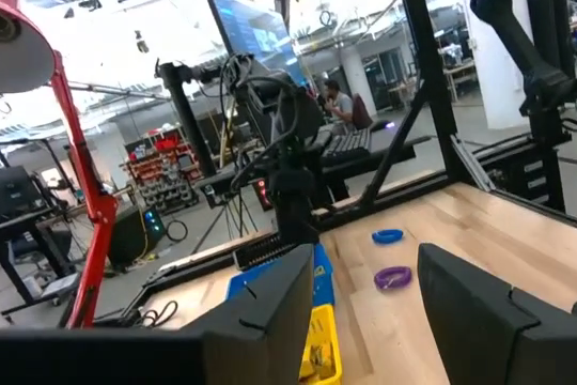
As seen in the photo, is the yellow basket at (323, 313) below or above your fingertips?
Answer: In the photo, the yellow basket at (323, 313) is below the fingertips.
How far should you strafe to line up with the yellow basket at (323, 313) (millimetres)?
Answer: Just about 26 mm left.
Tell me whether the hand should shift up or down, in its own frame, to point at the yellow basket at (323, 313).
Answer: Move the gripper down.
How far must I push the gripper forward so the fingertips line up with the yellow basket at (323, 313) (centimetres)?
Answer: The yellow basket at (323, 313): 21.5 cm.
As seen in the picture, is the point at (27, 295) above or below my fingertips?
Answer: The point at (27, 295) appears below the fingertips in the picture.
